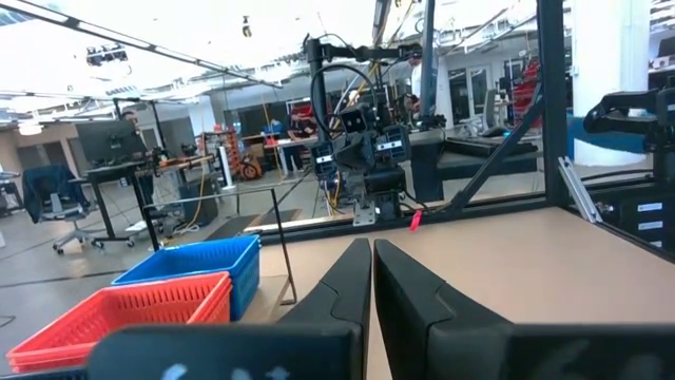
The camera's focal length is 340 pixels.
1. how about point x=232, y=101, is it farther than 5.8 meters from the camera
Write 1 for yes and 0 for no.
0
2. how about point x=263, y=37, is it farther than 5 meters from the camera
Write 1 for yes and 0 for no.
0
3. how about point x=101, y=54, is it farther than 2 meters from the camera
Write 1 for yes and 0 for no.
1
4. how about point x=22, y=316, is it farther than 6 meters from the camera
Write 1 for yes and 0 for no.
0
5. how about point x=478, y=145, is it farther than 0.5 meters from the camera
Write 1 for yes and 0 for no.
1
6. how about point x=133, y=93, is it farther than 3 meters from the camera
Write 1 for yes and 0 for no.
1
